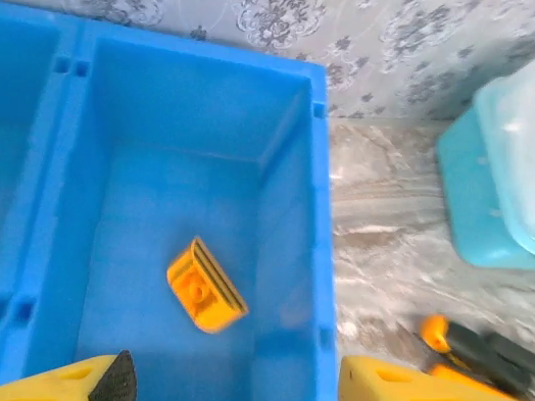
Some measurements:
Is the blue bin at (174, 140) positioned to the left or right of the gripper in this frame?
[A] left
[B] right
A
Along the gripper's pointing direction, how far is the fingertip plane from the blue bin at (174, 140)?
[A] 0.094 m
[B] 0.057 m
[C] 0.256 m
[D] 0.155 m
C
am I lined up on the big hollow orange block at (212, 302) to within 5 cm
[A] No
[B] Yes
A
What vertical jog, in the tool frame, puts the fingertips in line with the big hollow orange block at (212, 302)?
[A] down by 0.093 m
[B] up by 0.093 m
A
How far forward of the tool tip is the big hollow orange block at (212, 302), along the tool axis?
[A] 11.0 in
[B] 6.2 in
B
